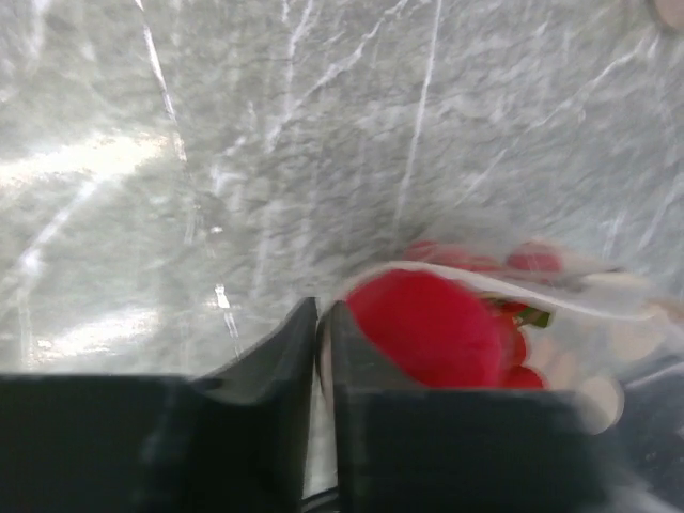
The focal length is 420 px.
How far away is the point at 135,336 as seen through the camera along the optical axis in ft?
1.000

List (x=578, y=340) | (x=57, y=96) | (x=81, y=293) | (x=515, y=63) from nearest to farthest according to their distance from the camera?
1. (x=57, y=96)
2. (x=81, y=293)
3. (x=515, y=63)
4. (x=578, y=340)

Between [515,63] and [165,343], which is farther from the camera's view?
[515,63]

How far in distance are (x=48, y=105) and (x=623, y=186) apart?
1.566 ft

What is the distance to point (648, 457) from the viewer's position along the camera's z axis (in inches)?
16.14

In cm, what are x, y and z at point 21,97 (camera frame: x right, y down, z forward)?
(-19.7, -10.0, 25.6)

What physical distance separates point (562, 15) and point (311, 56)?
218 millimetres

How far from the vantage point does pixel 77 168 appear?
272mm

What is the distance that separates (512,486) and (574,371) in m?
0.471

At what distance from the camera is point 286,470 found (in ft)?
0.198

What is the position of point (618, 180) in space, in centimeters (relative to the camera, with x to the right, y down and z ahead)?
(26.5, -7.6, 39.5)

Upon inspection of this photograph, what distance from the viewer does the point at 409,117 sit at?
32.6cm

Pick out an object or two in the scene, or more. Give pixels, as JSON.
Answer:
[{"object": "apple", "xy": [428, 327]}]

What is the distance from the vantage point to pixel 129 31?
264 millimetres

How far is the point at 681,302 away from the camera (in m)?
0.453

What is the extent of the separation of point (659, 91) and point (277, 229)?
378 mm

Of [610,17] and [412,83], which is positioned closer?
[412,83]

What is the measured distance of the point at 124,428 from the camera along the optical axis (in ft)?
0.103
